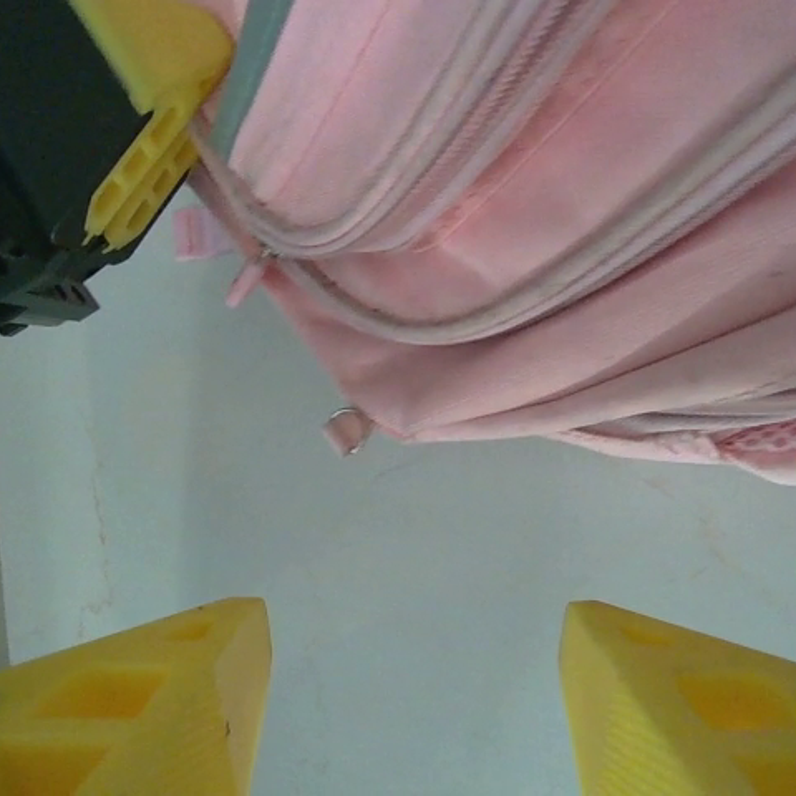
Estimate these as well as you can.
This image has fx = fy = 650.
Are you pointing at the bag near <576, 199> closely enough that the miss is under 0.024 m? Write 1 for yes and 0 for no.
0
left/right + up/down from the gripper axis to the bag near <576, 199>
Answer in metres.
right 0.026 m, up 0.054 m
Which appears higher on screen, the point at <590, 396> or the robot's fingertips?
the point at <590, 396>
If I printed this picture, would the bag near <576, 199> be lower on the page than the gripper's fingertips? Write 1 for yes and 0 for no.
0
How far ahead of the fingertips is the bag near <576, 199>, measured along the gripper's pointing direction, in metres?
around 0.040 m
